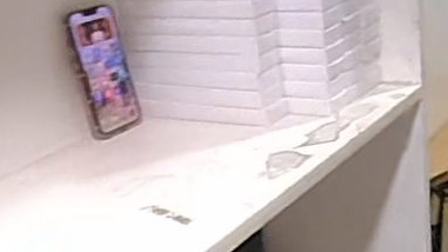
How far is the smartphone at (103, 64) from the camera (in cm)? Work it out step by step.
Opposite edges: (86, 8), (120, 134)
Real size across the line of sight: about 15.3 cm
Size in pixels = sqrt((120 - 86)^2 + (134 - 8)^2) = 131 px
Focal length: about 710 px
Depth = focal length * real size / size in pixels = 710 * 15.3 / 131 = 82.9 cm
